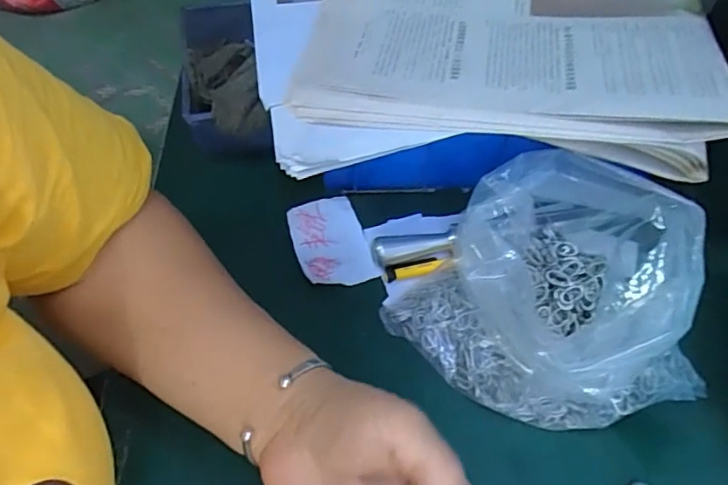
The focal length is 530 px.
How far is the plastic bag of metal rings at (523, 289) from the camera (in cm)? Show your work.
Edges: (381, 308), (698, 305)
Actual span ≈ 19.4 cm
Span in the image = √((698 - 381)² + (308 - 305)²) = 317 px
Depth = focal length × actual span / span in the image = 530 × 19.4 / 317 = 32.4 cm
